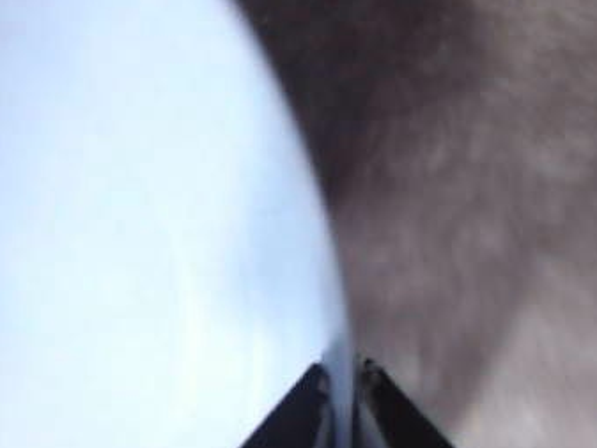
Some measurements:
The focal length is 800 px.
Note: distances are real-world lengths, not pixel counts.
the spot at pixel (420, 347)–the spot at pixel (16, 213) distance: 8.8cm
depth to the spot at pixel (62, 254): 17.0cm
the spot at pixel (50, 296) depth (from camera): 17.3cm
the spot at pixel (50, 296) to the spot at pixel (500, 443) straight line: 9.9cm
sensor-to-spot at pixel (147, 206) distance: 16.3cm
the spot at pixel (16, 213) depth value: 17.1cm
